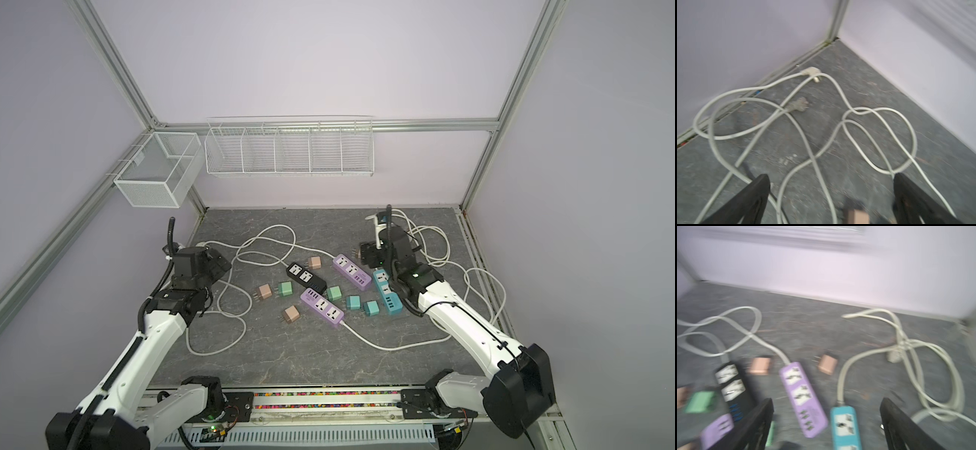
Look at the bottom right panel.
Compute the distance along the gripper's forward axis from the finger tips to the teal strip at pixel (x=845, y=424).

9.3 centimetres

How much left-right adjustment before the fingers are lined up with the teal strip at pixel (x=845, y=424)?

right by 4.2 centimetres

